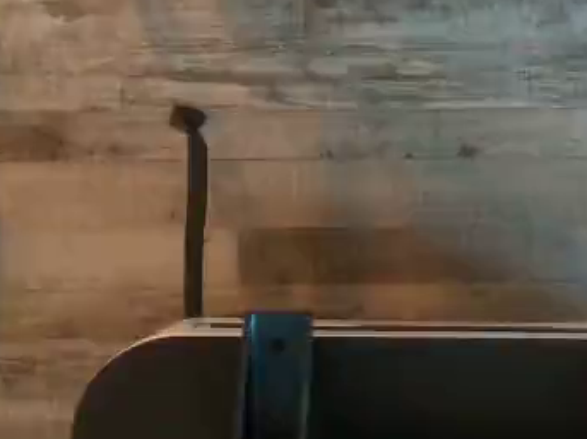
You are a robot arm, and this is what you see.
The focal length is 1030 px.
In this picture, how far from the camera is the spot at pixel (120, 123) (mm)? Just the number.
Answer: 1014
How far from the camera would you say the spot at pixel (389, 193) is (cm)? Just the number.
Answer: 98.4
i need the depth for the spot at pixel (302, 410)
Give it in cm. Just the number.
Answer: 64.2
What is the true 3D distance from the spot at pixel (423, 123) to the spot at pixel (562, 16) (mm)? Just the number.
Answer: 167
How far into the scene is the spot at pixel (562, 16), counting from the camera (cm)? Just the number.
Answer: 96.0
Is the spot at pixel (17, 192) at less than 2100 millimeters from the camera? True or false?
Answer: true
